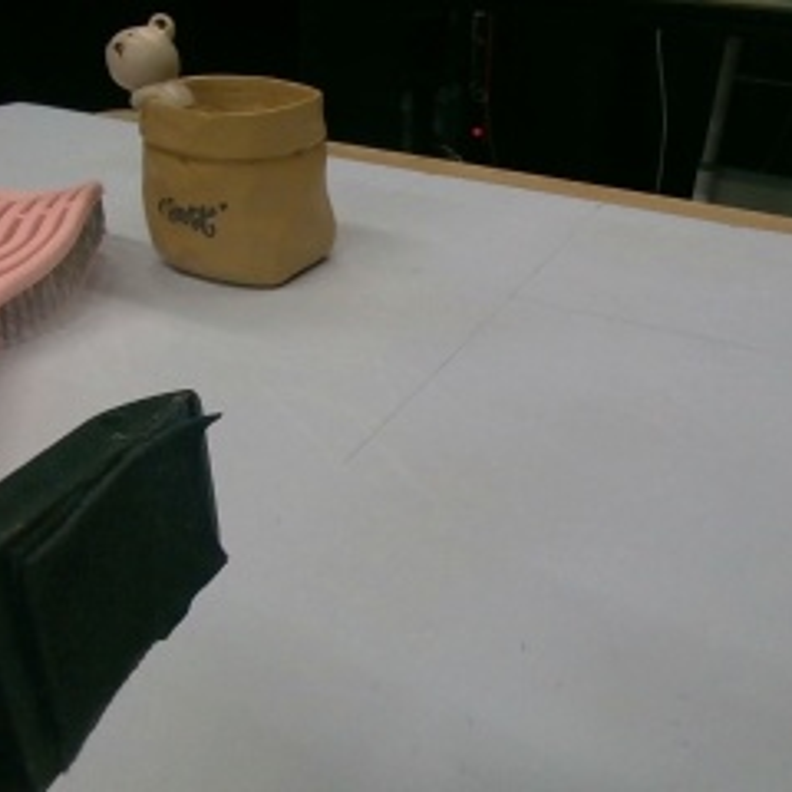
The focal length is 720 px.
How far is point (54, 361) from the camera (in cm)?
26.4
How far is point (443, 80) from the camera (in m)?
1.87
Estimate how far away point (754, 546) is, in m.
0.20
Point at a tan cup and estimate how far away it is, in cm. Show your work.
Position in the image: (239, 216)
Edges: (142, 185), (324, 177)
Size in pixels = sqrt((324 - 142)^2 + (185 - 177)^2) = 182 px
Physical size: about 7.7 cm
Depth = focal length * physical size / size in pixels = 720 * 7.7 / 182 = 30.5 cm
